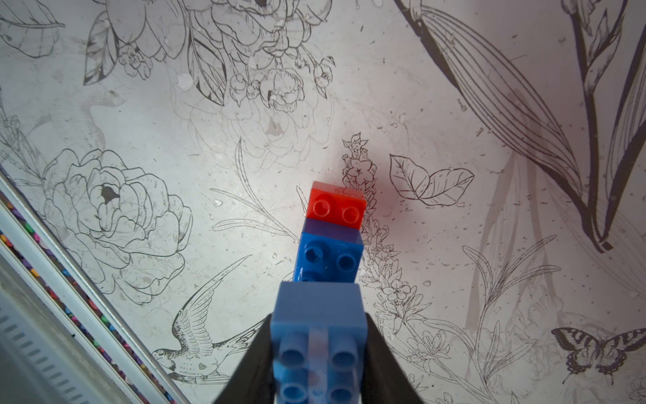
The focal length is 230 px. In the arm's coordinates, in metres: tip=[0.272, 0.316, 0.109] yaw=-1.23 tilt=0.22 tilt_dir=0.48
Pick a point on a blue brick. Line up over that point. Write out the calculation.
Blue brick: pixel (330, 247)
Spot straight below the gripper: (319, 327)
Gap right in the image ≈ 0.005 m
Gap up in the image ≈ 0.024 m
Image right, in the arm's axes = (cos(yaw), sin(yaw)) = (cos(-1.23), sin(-1.23)) = (0.334, -0.942)
Image up, in the arm's axes = (-sin(yaw), cos(yaw)) = (0.942, 0.334)
Move = gap right × image right + gap up × image up = 0.005 × (0.334, -0.942) + 0.024 × (0.942, 0.334) = (0.024, 0.003) m
Goal = tip + move = (0.272, 0.316) + (0.024, 0.003) = (0.296, 0.319) m
Length of the move = √(0.024² + 0.003²) = 0.024 m
Lined up already (within 0.02 m)? 0.024 ≥ 0.02, so no
